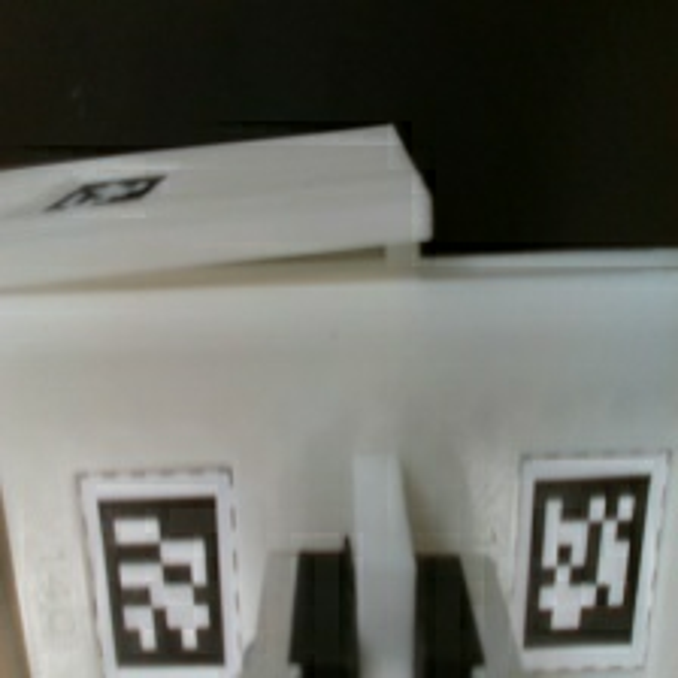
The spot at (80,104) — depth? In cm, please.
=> It's 12.4 centimetres away.
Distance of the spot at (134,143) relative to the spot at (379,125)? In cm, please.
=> It's about 6.4 centimetres.
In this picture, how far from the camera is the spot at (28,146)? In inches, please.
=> Roughly 5.0 inches.
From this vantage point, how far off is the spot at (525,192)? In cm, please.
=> About 12.8 centimetres from the camera.
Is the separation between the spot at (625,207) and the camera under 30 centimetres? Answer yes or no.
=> Yes.
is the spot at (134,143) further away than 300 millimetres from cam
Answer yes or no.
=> No.
